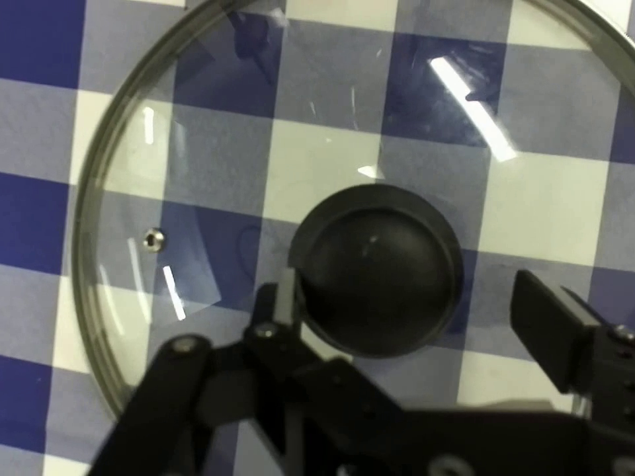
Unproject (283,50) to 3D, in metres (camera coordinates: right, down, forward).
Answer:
(-0.014, -0.078, 0.202)

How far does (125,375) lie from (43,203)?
8.4 centimetres

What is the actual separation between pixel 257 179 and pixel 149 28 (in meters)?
0.080

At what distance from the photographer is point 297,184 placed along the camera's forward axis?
20.3 centimetres

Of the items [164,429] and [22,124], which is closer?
[164,429]

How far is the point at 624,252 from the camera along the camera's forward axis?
19.1 centimetres

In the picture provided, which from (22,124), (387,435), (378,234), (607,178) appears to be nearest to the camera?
(387,435)

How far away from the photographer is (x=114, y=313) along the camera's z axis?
0.213 m

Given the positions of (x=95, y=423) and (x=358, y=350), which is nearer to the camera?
(x=358, y=350)

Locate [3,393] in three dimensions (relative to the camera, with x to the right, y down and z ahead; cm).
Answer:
(-14.3, 7.1, 22.2)

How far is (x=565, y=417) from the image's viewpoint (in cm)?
9.5

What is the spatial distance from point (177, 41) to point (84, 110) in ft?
0.167

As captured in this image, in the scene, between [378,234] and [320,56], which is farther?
[320,56]

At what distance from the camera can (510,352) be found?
0.197 m

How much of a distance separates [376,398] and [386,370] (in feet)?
0.379

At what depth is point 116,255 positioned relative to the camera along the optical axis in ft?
0.696

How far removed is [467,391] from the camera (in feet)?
0.653

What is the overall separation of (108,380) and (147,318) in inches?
1.23

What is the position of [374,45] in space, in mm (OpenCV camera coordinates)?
(23, -78, 198)

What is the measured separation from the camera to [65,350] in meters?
0.218

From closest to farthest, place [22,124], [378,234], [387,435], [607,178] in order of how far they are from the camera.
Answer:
[387,435] → [378,234] → [607,178] → [22,124]

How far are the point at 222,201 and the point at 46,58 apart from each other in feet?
0.330

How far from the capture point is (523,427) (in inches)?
3.62
